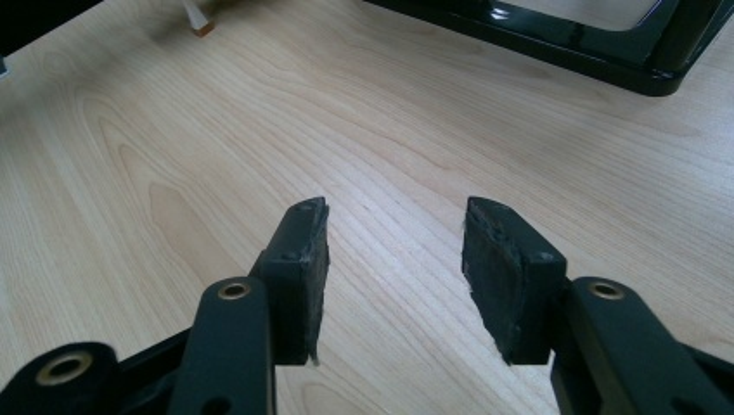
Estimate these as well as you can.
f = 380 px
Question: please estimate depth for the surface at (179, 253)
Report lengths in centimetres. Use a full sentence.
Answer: The surface at (179, 253) lies at roughly 21.7 centimetres from the camera.

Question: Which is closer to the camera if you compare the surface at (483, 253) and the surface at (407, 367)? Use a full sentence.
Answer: In the comparison between the surface at (483, 253) and the surface at (407, 367), the closer to the camera is the surface at (483, 253).

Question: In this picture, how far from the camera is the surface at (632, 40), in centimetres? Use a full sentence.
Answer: The camera is separated from the surface at (632, 40) by 21.9 centimetres.

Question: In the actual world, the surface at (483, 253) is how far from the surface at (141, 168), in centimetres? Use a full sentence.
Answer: A string stretched from the surface at (483, 253) to the surface at (141, 168) would measure 25.7 centimetres.

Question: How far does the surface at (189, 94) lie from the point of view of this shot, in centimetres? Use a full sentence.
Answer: The scene depth at the surface at (189, 94) is 29.9 centimetres.

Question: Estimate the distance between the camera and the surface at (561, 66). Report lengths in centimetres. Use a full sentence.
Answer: Measured from the camera, the surface at (561, 66) is 23.5 centimetres away.

